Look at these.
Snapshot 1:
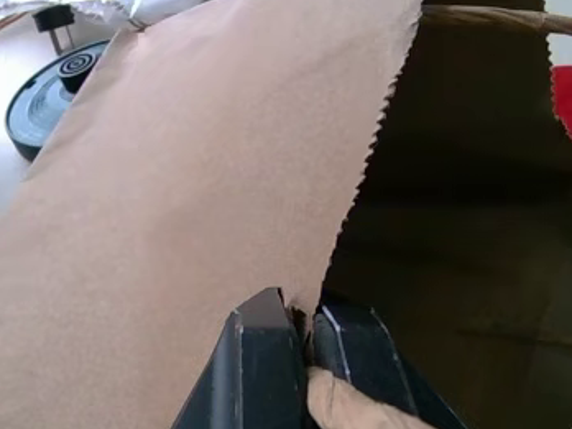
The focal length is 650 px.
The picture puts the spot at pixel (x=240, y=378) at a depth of 66 millimetres.
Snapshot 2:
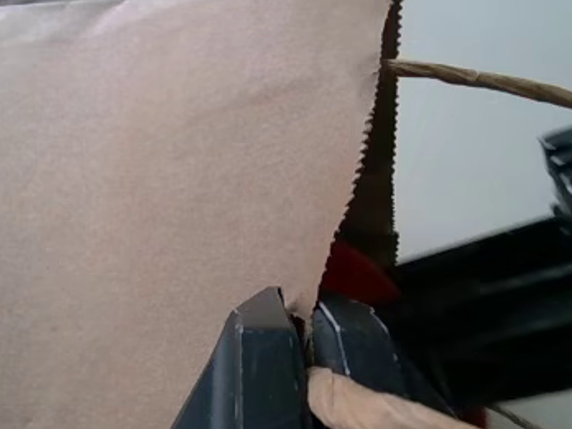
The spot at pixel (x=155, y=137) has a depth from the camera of 144 millimetres.
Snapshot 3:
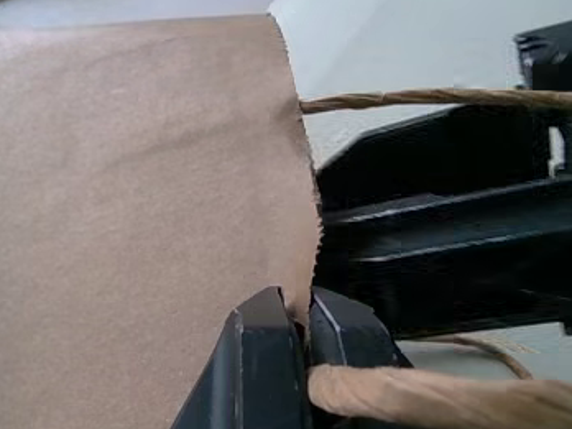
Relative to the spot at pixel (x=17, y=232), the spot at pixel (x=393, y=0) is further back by 294 millimetres.
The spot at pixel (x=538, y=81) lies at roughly 132 millimetres from the camera.
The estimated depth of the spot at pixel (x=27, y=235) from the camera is 126 millimetres.
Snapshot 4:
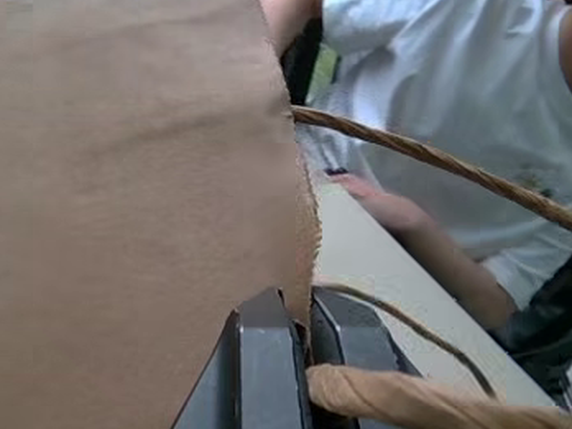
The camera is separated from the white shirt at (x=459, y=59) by 856 millimetres.
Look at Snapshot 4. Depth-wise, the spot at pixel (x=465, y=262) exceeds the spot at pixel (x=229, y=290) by 736 millimetres.
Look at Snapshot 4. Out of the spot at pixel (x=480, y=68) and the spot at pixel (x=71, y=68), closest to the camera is the spot at pixel (x=71, y=68).
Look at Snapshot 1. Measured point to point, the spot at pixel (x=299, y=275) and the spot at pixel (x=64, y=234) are 95 millimetres apart.
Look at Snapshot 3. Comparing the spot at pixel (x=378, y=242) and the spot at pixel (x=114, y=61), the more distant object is the spot at pixel (x=114, y=61).
